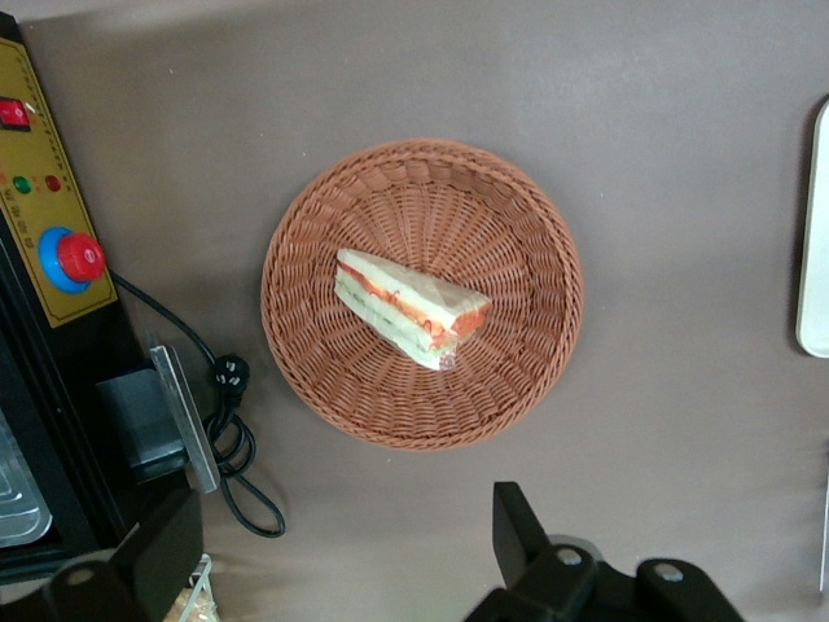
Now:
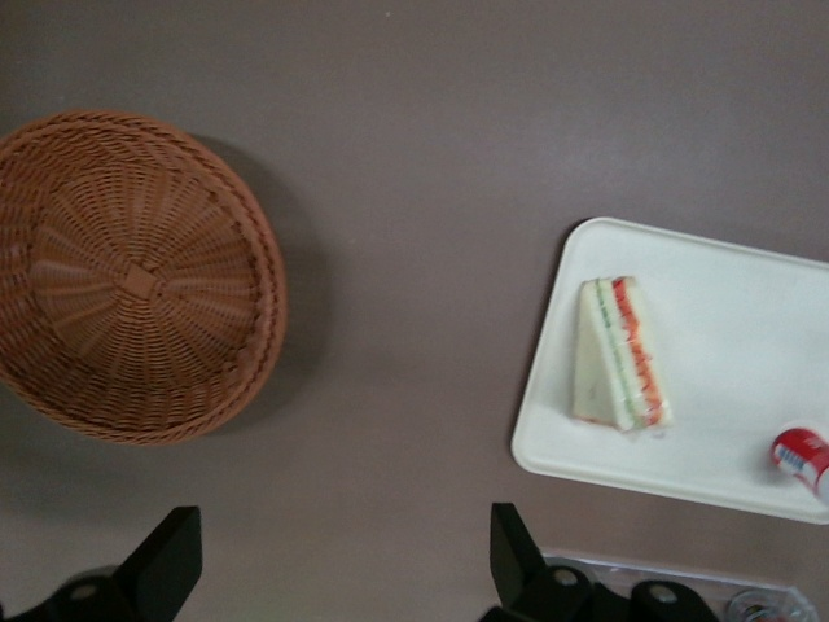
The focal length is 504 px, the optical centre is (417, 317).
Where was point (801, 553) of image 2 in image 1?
out of view
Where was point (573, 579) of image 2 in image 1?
on the gripper
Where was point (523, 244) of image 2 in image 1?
[769, 140]
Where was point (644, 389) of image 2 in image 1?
out of view
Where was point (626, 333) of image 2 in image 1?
out of view
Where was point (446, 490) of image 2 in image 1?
[739, 400]
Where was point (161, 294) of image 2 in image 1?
hidden
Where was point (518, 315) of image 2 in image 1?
[777, 211]
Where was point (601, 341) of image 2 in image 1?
out of view
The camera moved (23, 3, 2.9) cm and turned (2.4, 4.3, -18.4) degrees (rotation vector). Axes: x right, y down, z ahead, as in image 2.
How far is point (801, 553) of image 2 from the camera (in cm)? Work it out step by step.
In image 1: out of view, so can't triangulate
Depth by eye ≈ 54.6 cm
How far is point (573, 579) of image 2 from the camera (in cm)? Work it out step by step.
In image 1: it moves with the camera, so can't triangulate
Depth by eye ≈ 10.2 cm
